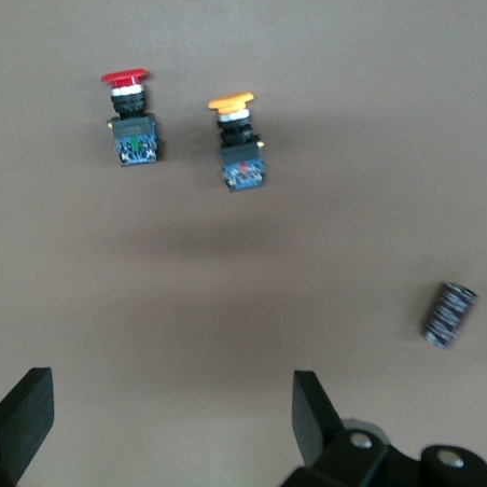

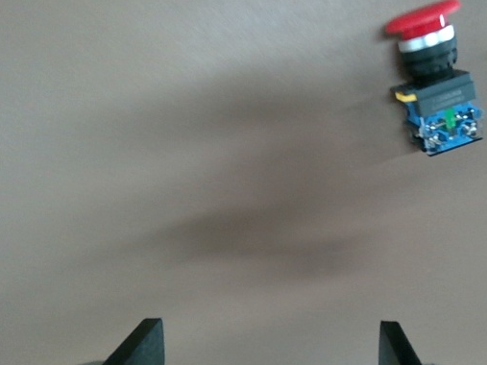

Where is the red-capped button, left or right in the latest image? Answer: right
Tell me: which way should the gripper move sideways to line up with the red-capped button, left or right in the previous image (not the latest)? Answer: left
